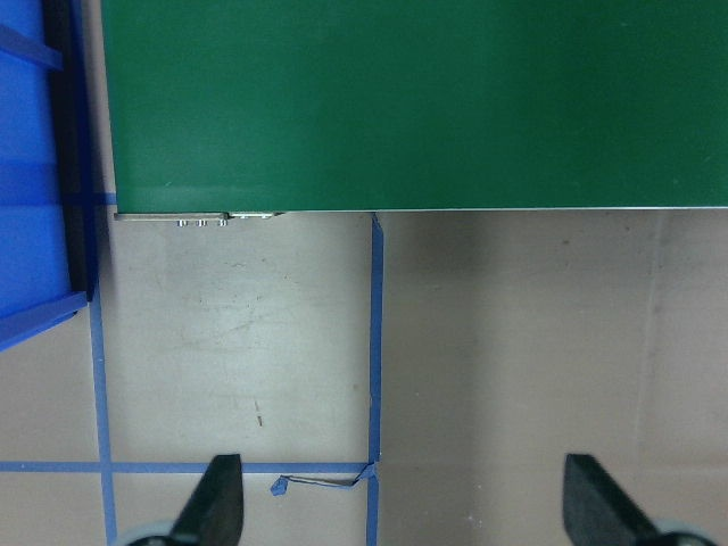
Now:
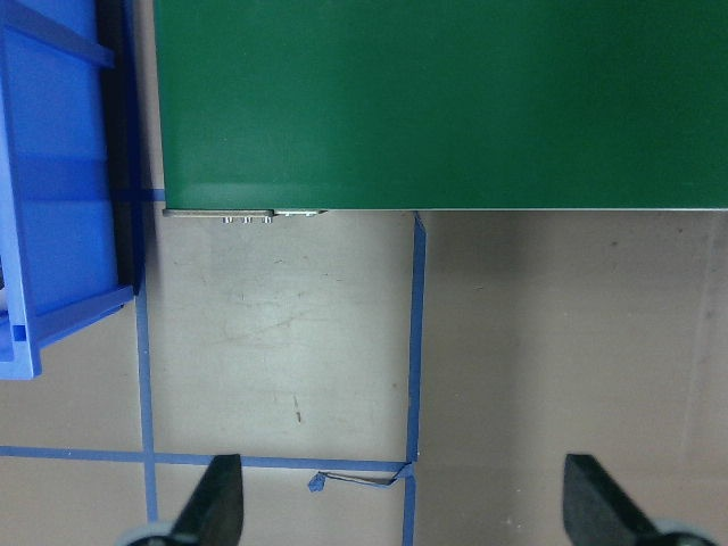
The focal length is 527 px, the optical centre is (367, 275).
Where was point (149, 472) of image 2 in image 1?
[106, 483]
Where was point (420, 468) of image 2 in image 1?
[382, 467]
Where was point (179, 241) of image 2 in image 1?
[133, 246]
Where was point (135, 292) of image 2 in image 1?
[89, 299]
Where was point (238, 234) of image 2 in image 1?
[194, 238]
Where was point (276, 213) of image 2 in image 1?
[232, 215]
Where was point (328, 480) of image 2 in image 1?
[291, 484]
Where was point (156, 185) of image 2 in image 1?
[108, 189]
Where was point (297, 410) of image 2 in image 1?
[258, 414]
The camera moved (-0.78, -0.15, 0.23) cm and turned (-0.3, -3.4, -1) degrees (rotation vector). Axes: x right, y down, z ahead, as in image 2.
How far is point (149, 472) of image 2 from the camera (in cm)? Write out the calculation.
In image 1: (106, 483)
Lens distortion: small
Corrected for the turn = (106, 483) rotated by (0.3, 3.4, 1) degrees = (141, 470)
Shift in x = 141 − 149 = -8 px, too small to triangulate
Estimated depth ≈ 48.9 cm
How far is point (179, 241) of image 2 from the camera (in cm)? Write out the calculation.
In image 1: (133, 246)
Lens distortion: small
Corrected for the turn = (133, 246) rotated by (0.3, 3.4, 1) degrees = (170, 240)
Shift in x = 170 − 179 = -9 px, too small to triangulate
Estimated depth ≈ 45.1 cm
